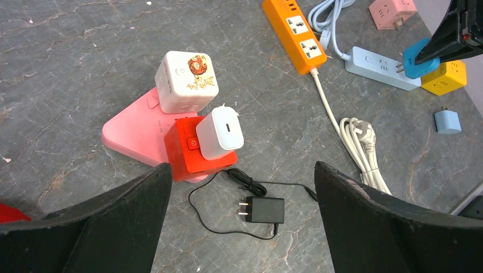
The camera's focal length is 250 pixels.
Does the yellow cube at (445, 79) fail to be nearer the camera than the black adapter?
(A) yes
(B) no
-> (A) yes
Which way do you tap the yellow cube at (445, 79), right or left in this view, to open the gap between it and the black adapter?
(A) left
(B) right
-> (B) right
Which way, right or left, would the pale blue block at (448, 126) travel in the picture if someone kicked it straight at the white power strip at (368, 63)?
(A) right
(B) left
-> (B) left
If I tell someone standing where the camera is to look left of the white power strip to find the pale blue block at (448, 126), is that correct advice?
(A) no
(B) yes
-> (A) no
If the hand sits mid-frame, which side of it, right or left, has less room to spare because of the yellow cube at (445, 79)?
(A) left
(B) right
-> (B) right
